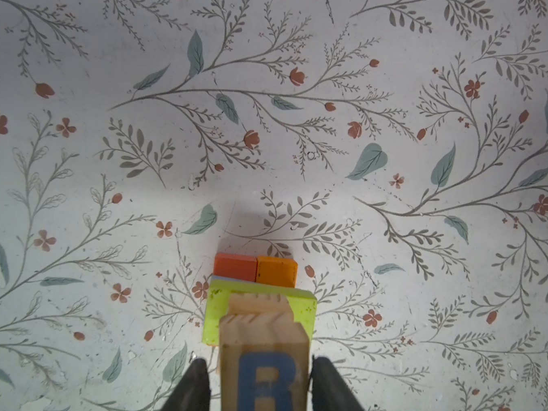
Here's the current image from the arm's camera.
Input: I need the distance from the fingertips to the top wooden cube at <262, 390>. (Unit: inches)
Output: 0.2 inches
